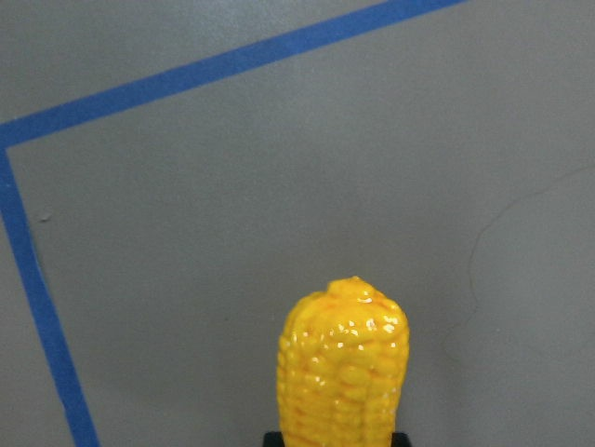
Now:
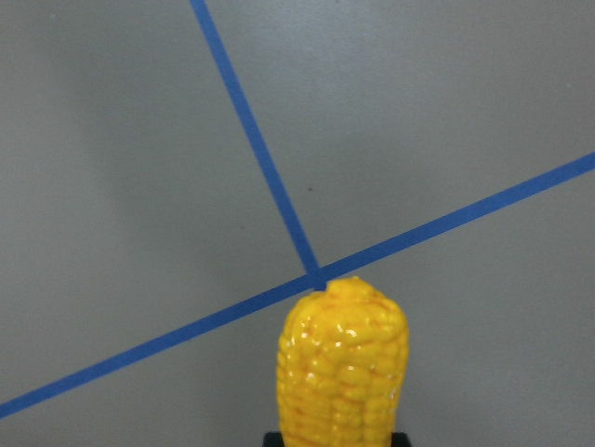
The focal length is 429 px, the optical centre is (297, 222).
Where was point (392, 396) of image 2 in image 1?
moved
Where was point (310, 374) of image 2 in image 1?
moved
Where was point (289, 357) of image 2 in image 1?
moved
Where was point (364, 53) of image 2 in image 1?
out of view
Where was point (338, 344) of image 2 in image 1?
moved
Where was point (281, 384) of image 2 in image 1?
moved
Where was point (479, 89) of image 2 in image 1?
out of view
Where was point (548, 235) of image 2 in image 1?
[61, 210]
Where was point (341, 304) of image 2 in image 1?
moved
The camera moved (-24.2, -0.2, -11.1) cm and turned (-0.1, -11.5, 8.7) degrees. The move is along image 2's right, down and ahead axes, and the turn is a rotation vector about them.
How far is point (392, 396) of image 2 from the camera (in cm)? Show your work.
In image 1: it moved, so can't triangulate
Depth ≈ 15.1 cm
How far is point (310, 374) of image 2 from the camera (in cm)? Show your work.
In image 1: it moved, so can't triangulate
Depth ≈ 14.6 cm
